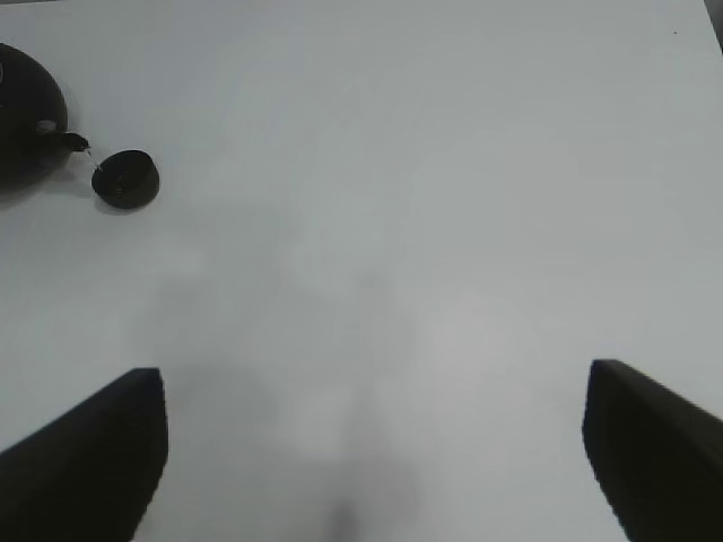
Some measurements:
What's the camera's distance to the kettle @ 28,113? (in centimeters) About 41.1 centimeters
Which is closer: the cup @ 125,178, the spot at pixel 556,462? The spot at pixel 556,462
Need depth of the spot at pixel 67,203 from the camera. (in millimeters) About 443 millimeters
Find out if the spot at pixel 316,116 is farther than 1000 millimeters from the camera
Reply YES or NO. NO
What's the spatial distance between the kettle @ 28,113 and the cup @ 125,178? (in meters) About 0.079 meters
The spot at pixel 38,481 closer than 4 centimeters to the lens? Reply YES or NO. NO
